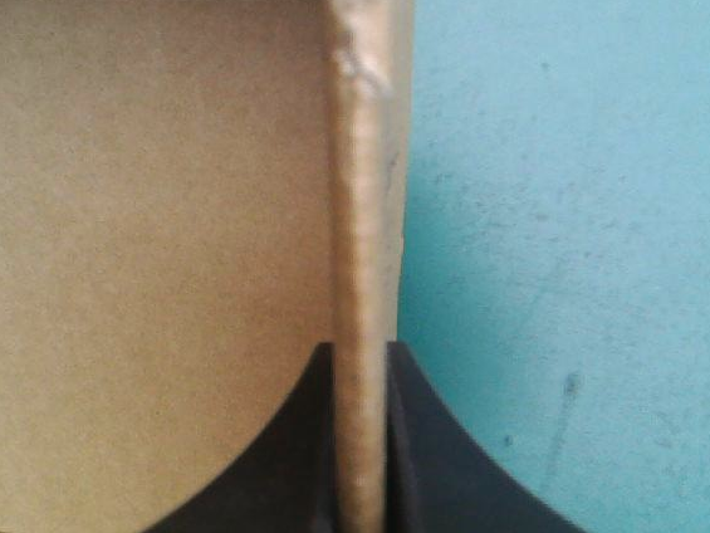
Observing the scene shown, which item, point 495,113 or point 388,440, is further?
point 495,113

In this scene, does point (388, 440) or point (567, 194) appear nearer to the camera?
point (388, 440)

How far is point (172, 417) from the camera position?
19.1cm

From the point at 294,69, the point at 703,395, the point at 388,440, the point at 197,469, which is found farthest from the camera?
the point at 703,395

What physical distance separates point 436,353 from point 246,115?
17.0cm

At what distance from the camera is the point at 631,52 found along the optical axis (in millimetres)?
280

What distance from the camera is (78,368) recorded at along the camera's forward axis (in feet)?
0.62

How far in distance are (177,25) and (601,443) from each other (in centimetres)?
24.6

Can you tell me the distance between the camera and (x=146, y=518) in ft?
0.67

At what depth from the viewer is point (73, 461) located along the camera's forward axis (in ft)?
0.66

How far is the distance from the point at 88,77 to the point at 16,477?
129 millimetres

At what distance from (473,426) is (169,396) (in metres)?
0.16

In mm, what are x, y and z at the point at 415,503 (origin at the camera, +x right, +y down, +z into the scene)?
(7, 26, 72)

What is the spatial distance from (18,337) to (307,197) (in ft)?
0.33

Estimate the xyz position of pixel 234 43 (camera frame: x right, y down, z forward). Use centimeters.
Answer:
(-3.2, -5.9, 16.1)

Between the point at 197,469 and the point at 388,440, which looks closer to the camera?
the point at 388,440

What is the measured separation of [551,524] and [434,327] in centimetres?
23.1

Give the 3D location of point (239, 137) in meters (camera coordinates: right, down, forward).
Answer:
(-0.031, -0.035, 0.167)

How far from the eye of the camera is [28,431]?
19.9 cm

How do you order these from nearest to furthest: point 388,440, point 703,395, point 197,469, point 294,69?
1. point 388,440
2. point 294,69
3. point 197,469
4. point 703,395

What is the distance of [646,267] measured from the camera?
0.28 metres

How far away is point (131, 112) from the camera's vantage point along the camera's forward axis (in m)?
0.17

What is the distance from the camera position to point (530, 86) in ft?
0.94
